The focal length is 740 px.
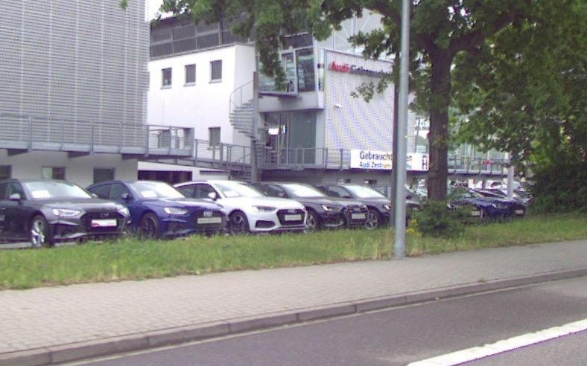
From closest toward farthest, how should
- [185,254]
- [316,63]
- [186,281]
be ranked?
[186,281] → [185,254] → [316,63]

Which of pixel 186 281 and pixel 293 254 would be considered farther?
pixel 293 254

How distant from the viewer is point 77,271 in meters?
9.18

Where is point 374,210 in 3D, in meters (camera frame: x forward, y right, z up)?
(20.84, 2.17, -0.74)

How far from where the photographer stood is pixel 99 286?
8.74 meters

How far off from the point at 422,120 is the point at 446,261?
527 cm

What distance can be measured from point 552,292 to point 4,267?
7.42 metres

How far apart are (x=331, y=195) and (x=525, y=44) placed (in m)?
5.72

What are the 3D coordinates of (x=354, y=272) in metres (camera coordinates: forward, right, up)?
(11.01, 0.85, -1.26)

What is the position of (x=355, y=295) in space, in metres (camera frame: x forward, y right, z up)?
(9.15, 0.73, -1.32)

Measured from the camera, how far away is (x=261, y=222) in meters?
16.4

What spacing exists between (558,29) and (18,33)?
19.8m

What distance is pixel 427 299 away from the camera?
9.79 m

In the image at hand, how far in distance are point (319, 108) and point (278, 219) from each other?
26089 millimetres

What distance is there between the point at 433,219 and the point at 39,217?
27.3 ft

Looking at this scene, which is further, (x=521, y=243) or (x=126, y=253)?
(x=521, y=243)

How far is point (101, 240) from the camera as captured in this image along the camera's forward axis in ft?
38.2

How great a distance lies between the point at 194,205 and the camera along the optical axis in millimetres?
14873

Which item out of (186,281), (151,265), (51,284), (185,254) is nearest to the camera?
(51,284)

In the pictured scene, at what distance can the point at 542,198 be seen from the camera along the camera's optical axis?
88.9ft

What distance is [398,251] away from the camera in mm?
13411

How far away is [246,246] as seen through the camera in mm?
12486

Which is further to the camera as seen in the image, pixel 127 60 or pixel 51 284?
pixel 127 60
